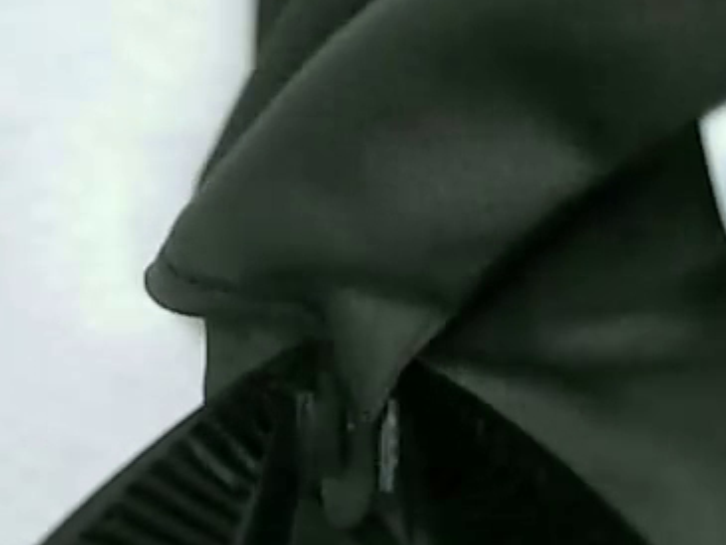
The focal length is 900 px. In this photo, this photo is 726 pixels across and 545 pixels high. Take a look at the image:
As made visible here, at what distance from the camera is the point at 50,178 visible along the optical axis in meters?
0.15

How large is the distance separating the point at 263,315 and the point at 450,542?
60mm

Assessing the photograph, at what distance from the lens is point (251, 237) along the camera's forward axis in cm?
13.6

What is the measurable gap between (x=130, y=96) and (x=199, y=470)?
2.58 inches

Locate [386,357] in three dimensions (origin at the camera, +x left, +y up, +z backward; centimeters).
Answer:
(-0.4, -1.3, -13.4)

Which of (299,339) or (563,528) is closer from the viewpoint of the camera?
(563,528)

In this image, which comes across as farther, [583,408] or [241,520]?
[583,408]

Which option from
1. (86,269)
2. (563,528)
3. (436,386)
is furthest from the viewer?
(86,269)

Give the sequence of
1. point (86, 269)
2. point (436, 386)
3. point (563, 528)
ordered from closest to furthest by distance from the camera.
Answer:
point (563, 528) < point (436, 386) < point (86, 269)

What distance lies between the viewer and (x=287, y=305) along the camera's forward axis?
0.467 feet

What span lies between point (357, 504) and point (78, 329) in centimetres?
5.9

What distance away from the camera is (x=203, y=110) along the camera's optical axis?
0.14 meters

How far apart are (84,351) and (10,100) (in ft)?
0.14

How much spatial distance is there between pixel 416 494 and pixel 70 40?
0.09 m

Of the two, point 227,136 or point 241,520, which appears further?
point 227,136

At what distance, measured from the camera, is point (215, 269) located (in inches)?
5.50

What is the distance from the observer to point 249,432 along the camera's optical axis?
113 mm

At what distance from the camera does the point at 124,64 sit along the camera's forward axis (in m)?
0.14

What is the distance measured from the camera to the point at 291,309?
0.469ft

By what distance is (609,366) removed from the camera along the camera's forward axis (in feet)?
0.45

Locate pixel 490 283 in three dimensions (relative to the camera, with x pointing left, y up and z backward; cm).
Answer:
(-1.9, -0.2, -13.6)

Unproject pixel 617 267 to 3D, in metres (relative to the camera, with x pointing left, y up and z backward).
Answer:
(-0.038, 0.001, -0.132)

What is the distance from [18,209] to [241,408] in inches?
2.47
